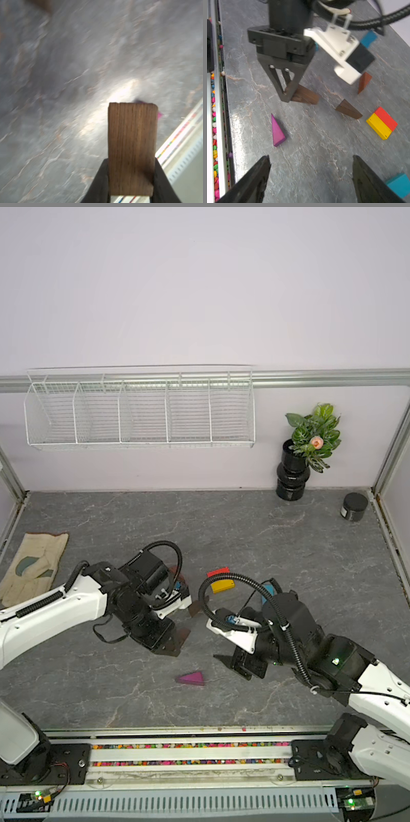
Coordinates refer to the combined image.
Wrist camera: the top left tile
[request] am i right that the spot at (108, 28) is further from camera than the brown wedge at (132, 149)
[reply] Yes.
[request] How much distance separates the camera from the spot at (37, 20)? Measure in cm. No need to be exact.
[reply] Maybe 12 cm.
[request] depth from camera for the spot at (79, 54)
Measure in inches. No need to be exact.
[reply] 5 in, roughly.
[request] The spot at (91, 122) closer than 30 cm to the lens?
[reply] Yes.
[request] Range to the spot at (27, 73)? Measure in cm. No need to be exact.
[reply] Its depth is about 14 cm.
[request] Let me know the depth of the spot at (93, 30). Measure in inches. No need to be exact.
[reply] That's 5 in.
